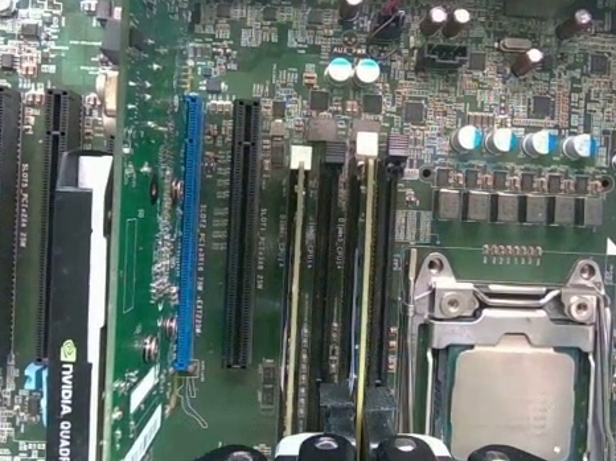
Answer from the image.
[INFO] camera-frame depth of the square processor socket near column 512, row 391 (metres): 0.18
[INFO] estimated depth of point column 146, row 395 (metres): 0.14
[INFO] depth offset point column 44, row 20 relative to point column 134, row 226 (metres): 0.06
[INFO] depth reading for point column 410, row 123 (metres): 0.18
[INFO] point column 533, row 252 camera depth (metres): 0.19
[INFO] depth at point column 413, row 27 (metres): 0.18
